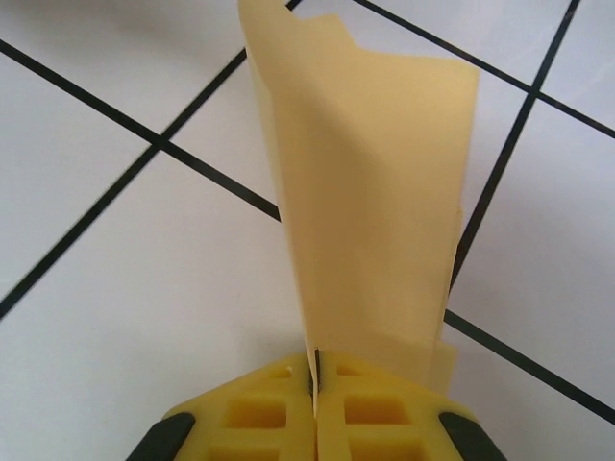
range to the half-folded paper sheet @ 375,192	12.2 cm.
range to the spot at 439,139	13.4 cm.
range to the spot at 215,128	12.6 cm.
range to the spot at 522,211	12.7 cm.
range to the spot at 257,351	10.2 cm.
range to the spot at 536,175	13.3 cm.
